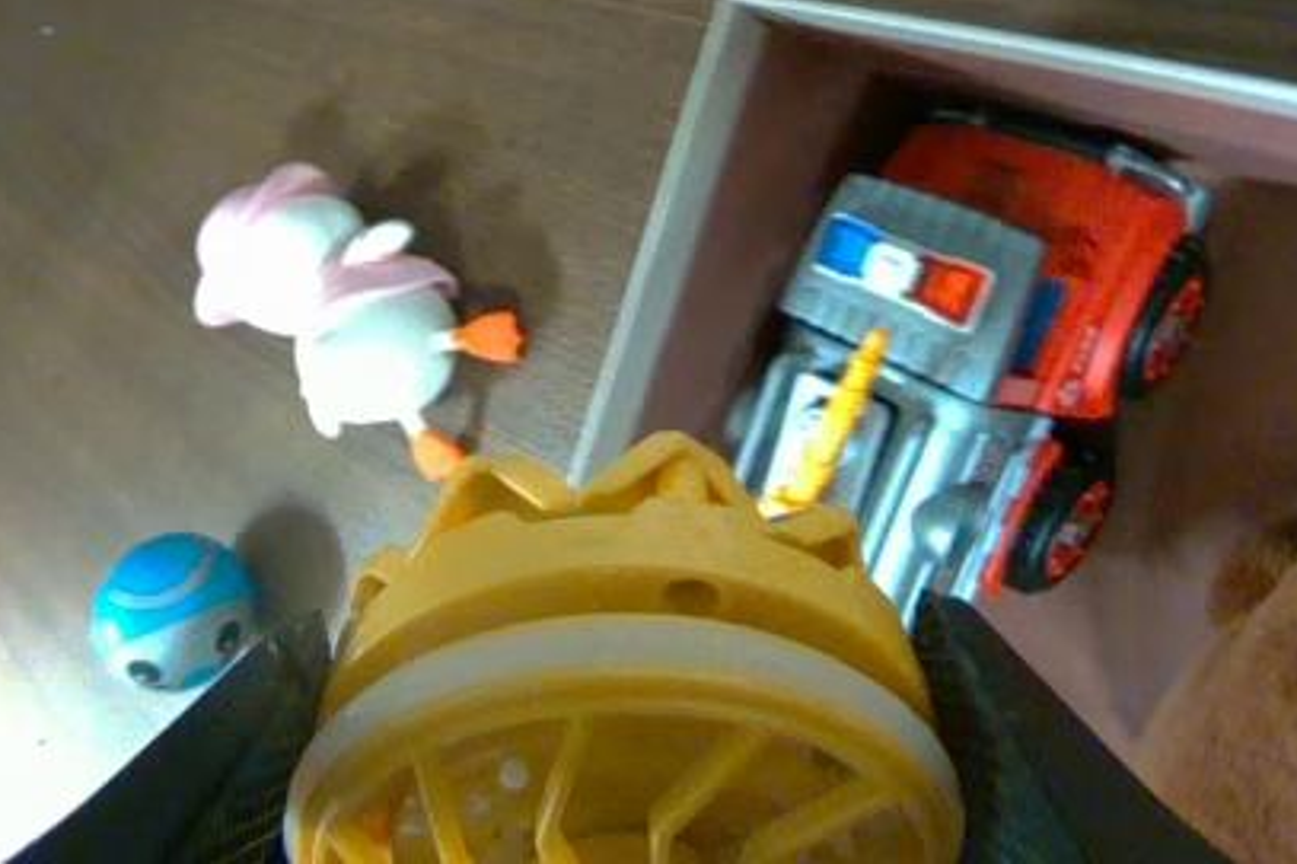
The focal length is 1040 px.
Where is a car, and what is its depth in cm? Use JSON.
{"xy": [1014, 253], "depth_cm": 16.8}
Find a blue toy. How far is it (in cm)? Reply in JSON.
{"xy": [170, 613], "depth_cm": 37.7}
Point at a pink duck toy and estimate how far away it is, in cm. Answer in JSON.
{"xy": [313, 275], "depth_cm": 34.7}
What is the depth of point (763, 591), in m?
0.08
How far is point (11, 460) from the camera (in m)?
0.58
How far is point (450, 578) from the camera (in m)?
0.08
